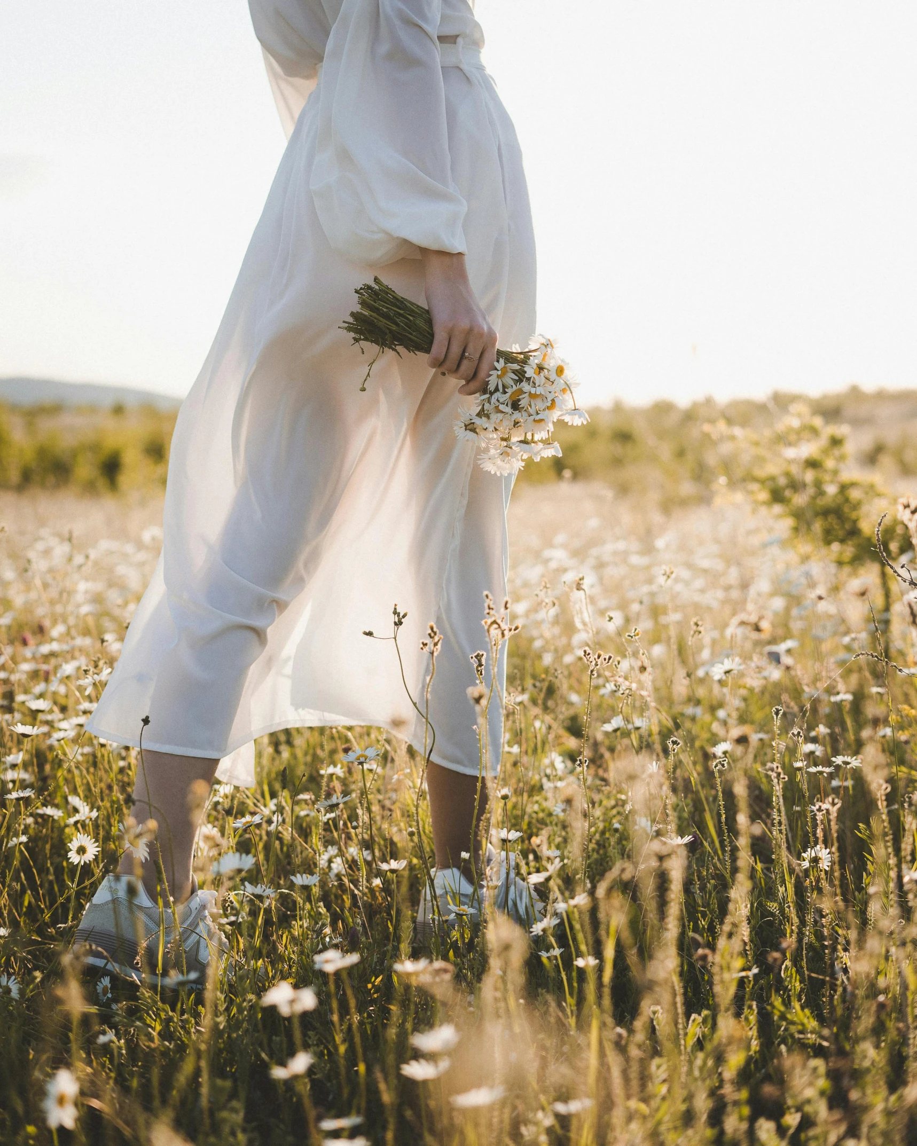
Input: What is the direct line distance between the billowing skirt seen at (329, 488) and the white sneaker seen at (147, 932)?
Output: 55 cm.
Input: Please report the distance between the lens and the white sneaker seen at (147, 932).
Output: 130 cm.
Input: What's the camera depth reading for the billowing skirt seen at (329, 488)?
Output: 142 cm.
